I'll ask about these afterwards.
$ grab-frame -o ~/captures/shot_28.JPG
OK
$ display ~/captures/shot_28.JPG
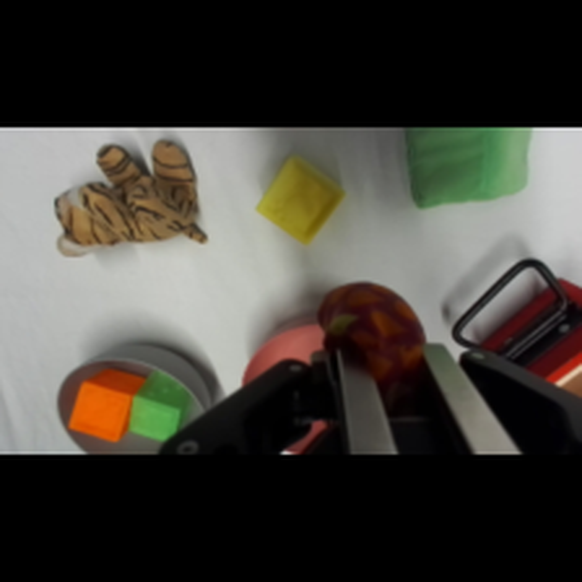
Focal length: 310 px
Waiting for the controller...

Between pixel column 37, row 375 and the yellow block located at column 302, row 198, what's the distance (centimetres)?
around 43.1 cm
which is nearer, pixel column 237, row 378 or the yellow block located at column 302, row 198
the yellow block located at column 302, row 198
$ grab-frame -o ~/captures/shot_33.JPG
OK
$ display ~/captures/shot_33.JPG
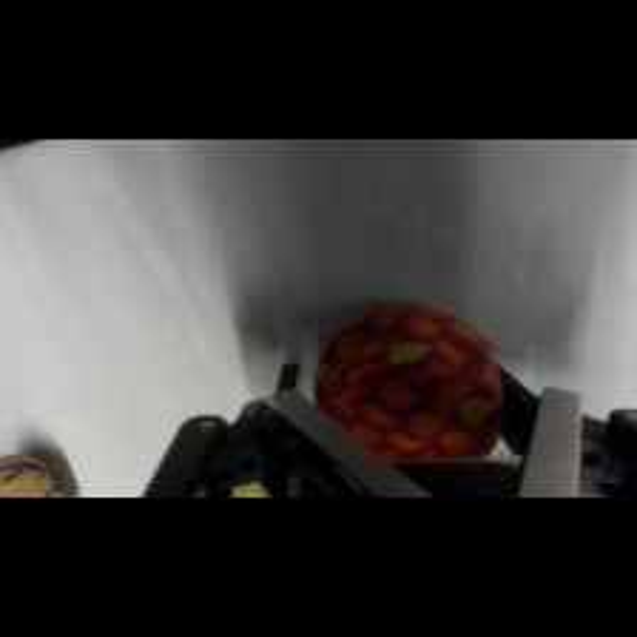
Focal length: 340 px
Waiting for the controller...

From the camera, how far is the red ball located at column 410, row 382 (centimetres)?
around 11.5 cm
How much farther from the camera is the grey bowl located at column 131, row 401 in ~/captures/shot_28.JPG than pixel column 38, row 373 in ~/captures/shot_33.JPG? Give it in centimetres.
17.5 cm
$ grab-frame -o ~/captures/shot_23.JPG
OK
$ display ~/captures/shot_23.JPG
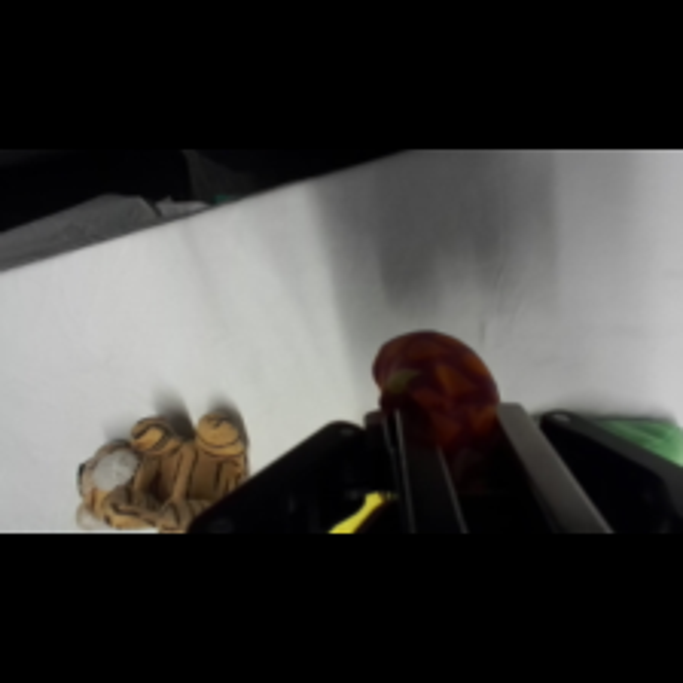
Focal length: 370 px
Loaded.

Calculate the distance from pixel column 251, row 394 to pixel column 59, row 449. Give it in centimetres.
around 20.3 cm
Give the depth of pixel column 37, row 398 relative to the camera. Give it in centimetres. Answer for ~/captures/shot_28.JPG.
around 44.0 cm
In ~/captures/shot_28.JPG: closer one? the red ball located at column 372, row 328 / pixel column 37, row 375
the red ball located at column 372, row 328
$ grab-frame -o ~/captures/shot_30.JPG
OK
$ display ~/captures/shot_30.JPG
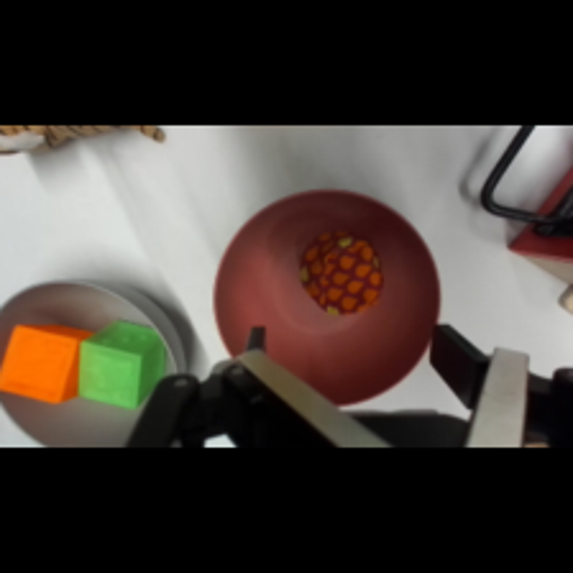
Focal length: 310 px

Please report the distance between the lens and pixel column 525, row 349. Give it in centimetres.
around 29.9 cm
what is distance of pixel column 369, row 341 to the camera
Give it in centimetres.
around 29.0 cm
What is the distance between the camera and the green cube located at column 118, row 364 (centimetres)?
around 27.4 cm
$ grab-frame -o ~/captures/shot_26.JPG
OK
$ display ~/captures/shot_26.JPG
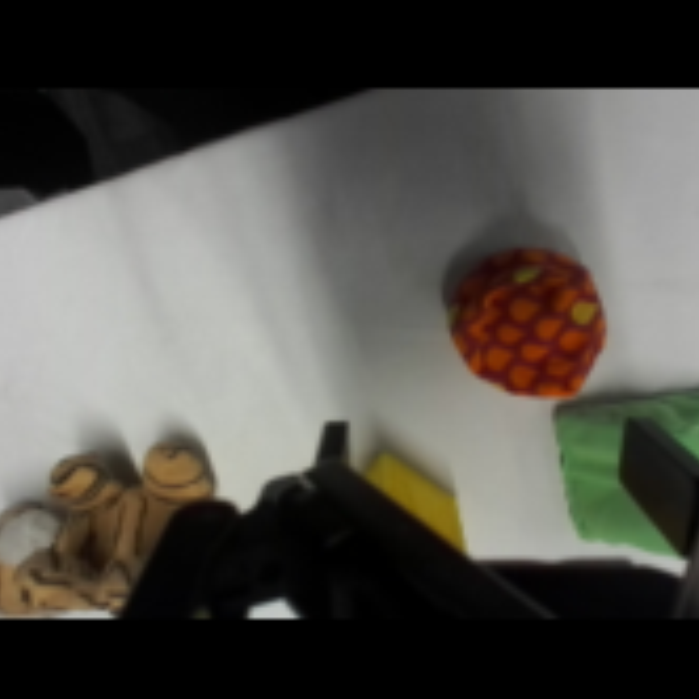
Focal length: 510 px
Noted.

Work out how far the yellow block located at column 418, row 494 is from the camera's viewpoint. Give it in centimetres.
around 27.9 cm
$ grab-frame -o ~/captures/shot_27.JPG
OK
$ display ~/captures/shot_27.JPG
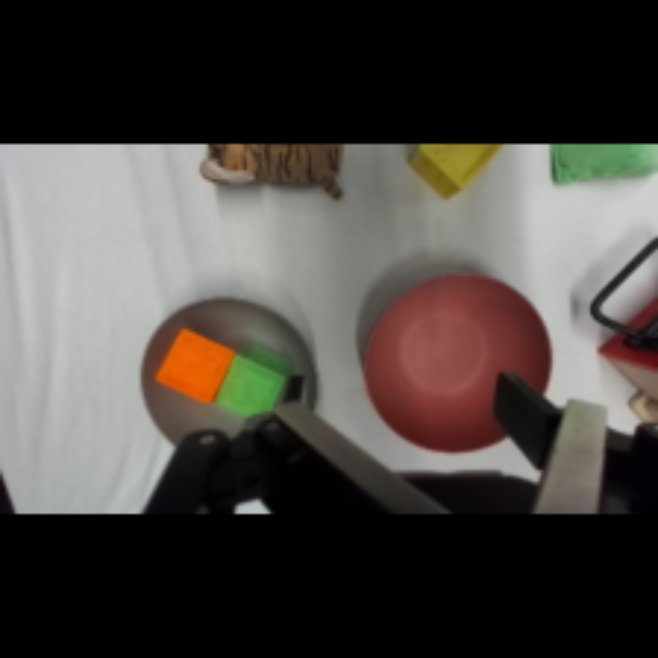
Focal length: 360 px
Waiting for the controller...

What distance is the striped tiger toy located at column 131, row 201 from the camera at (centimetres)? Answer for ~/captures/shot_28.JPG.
around 24.0 cm
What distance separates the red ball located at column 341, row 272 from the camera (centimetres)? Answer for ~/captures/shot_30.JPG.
around 25.7 cm
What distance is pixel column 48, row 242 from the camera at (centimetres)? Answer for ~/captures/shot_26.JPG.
around 28.3 cm
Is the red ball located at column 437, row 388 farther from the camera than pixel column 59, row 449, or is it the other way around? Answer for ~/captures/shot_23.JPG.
pixel column 59, row 449
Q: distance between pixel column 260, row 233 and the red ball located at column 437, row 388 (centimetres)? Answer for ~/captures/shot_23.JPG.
around 17.9 cm
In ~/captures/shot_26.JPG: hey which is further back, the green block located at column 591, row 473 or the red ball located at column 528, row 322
the green block
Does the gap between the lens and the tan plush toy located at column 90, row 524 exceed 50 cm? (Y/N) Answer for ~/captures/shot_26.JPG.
N
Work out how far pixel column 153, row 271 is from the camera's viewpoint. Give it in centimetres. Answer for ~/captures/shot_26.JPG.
around 28.1 cm
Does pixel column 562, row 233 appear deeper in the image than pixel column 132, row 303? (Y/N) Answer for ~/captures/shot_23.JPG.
N
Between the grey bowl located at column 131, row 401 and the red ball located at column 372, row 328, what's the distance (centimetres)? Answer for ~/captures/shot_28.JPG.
around 33.5 cm
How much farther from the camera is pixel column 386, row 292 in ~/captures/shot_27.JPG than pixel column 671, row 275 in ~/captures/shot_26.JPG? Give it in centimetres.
13.3 cm
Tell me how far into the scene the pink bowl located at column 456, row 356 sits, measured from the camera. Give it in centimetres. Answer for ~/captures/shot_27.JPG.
around 39.2 cm
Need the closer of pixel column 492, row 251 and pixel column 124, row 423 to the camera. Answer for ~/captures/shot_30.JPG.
pixel column 492, row 251
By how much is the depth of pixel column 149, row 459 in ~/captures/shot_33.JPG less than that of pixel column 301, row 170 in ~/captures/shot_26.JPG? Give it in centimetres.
7.4 cm
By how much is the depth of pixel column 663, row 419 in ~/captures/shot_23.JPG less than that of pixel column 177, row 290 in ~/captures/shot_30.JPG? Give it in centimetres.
7.4 cm
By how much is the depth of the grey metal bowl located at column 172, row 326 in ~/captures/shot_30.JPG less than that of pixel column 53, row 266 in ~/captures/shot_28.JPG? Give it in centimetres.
6.7 cm
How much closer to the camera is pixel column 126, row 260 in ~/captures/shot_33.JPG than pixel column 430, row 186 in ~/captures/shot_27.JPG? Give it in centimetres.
21.0 cm
